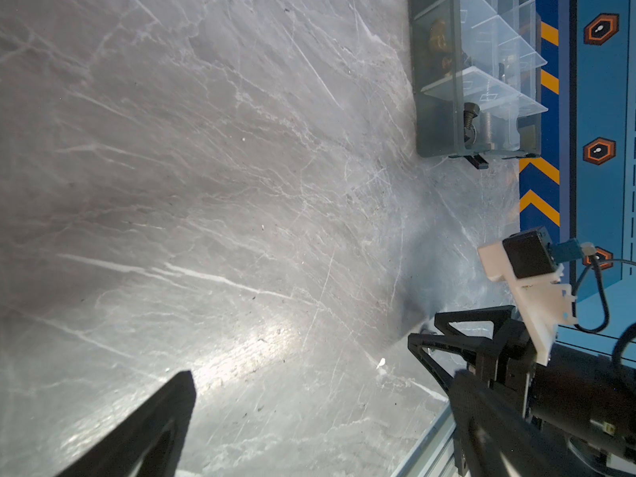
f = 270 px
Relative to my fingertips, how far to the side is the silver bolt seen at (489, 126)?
22.3 cm right.
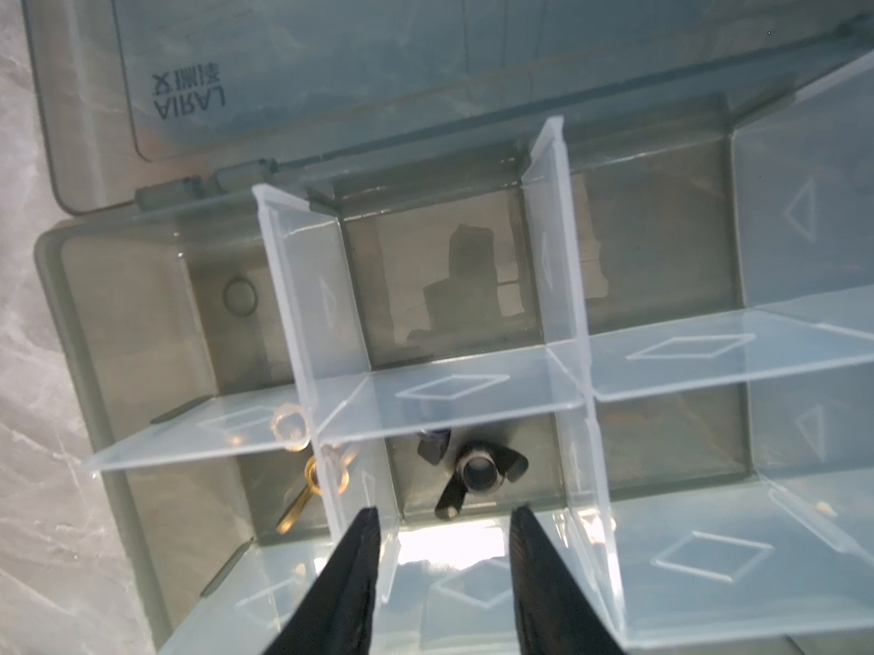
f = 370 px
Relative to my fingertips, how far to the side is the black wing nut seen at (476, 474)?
1.1 cm right.
